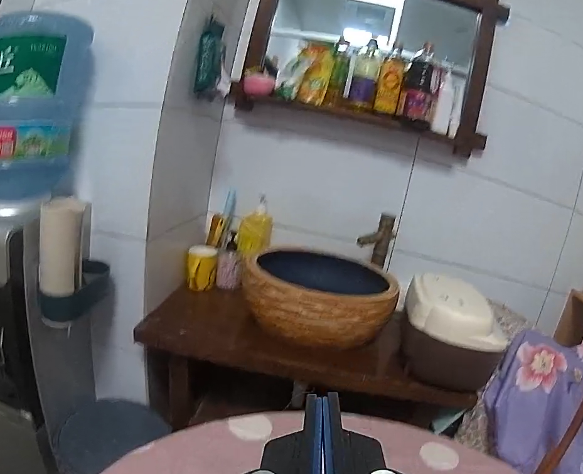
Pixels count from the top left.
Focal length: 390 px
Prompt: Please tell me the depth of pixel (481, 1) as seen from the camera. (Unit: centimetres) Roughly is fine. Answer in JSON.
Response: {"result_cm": 93}

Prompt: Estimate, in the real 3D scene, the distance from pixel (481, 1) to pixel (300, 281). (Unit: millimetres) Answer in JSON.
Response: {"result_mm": 1036}

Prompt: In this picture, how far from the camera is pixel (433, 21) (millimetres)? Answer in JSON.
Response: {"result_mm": 1017}

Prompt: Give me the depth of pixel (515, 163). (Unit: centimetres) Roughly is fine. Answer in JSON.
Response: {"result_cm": 106}

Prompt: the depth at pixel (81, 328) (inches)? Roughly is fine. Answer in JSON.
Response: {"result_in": 33}

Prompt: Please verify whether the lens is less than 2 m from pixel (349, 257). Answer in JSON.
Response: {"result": true}

